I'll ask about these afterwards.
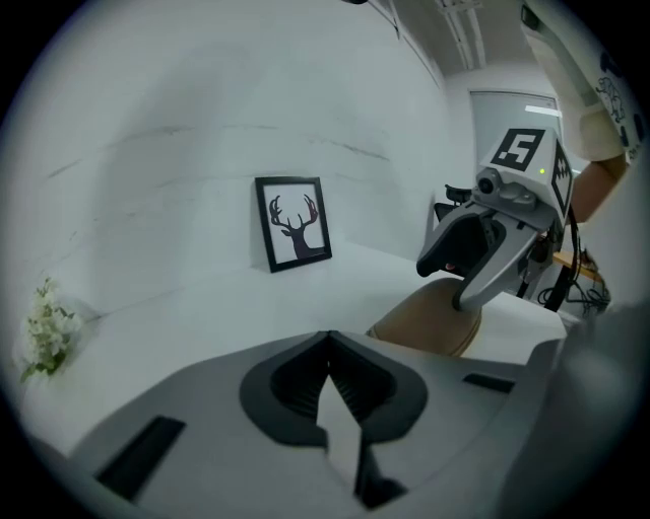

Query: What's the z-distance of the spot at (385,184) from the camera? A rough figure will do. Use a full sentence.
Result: In camera coordinates, the spot at (385,184) has a depth of 0.57 m.
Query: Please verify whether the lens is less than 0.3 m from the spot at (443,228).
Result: Yes
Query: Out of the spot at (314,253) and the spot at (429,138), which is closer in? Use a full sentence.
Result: The spot at (314,253) and the spot at (429,138) differ in depth, and the closer of them is the spot at (314,253).
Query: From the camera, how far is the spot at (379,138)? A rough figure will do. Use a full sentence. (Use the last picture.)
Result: The image puts the spot at (379,138) at a depth of 0.47 m.
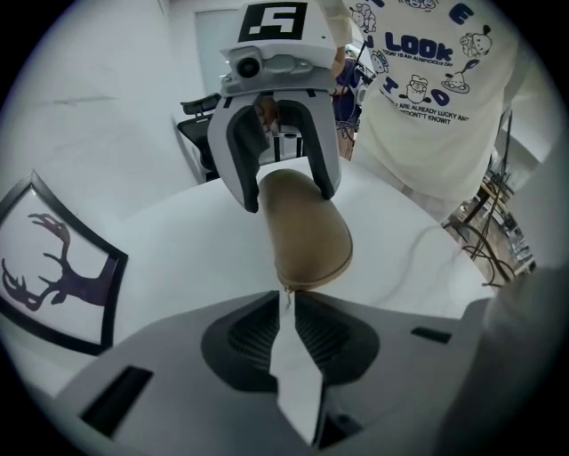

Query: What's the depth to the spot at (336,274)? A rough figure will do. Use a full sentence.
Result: Looking through the camera, the spot at (336,274) is about 0.09 m away.
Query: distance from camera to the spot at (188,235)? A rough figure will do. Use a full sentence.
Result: From the lens, the spot at (188,235) is about 0.17 m away.
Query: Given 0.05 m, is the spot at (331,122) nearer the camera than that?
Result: No
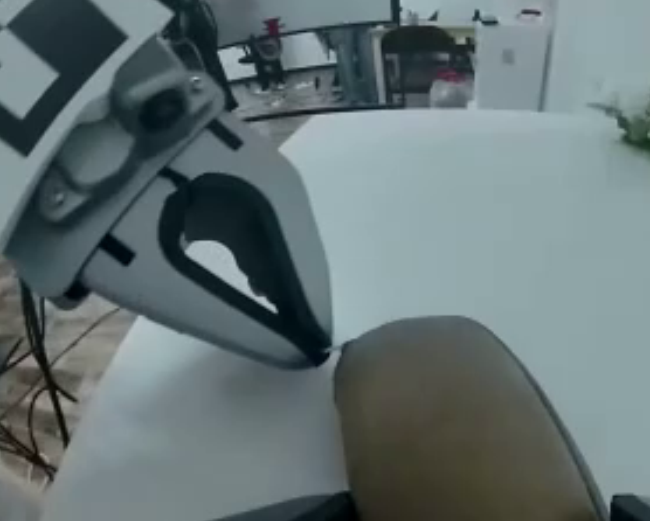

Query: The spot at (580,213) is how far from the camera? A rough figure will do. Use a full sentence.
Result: Seen from the camera, the spot at (580,213) lies at a depth of 0.24 m.
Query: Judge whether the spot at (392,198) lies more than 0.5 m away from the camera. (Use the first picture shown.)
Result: Yes
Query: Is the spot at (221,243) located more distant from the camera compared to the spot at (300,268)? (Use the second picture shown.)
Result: Yes
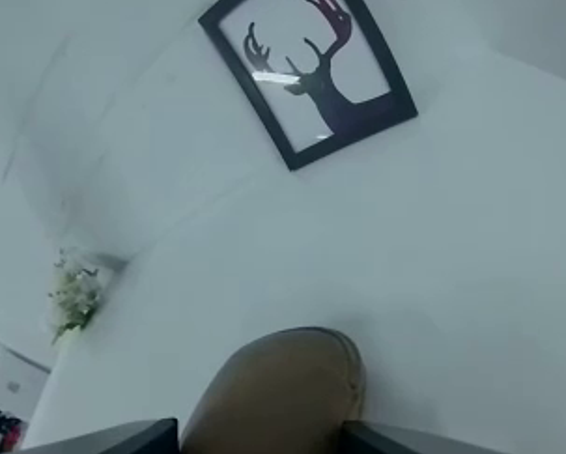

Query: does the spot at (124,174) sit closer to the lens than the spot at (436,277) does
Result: No
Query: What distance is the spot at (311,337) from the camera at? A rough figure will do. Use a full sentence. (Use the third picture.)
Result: The camera sees the spot at (311,337) at a depth of 0.16 m.
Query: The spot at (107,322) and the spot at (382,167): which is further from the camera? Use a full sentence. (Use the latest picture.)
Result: Of the spot at (107,322) and the spot at (382,167), the one sitting further away is the spot at (107,322).
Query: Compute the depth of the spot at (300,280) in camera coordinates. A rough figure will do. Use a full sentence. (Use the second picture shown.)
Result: The distance from the camera to the spot at (300,280) is 0.09 m.
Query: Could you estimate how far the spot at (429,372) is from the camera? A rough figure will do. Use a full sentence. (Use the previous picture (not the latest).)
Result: Along the camera's viewing axis, the spot at (429,372) is 0.10 m out.
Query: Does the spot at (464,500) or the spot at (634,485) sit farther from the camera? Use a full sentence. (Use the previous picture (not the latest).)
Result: Of the spot at (464,500) and the spot at (634,485), the one farther from the camera is the spot at (634,485).
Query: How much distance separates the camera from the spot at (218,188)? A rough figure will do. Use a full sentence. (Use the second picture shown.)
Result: From where the picture was taken, the spot at (218,188) is about 0.24 m away.
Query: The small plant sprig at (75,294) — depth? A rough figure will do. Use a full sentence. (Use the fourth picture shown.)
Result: The small plant sprig at (75,294) has a depth from the camera of 0.44 m.
